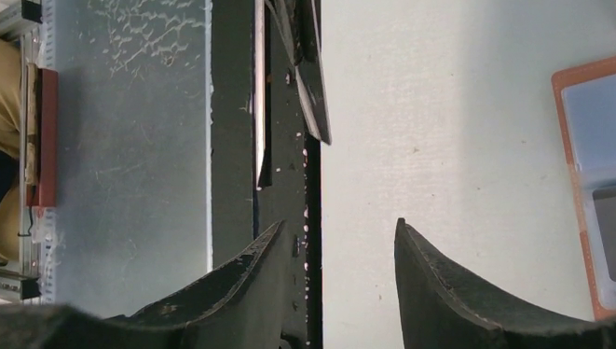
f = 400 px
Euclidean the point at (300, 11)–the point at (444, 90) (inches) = 6.4
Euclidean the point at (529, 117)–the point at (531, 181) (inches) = 1.7
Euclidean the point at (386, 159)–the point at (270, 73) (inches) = 5.9
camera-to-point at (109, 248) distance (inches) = 21.1
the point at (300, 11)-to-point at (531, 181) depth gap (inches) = 3.5
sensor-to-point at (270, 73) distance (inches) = 15.4
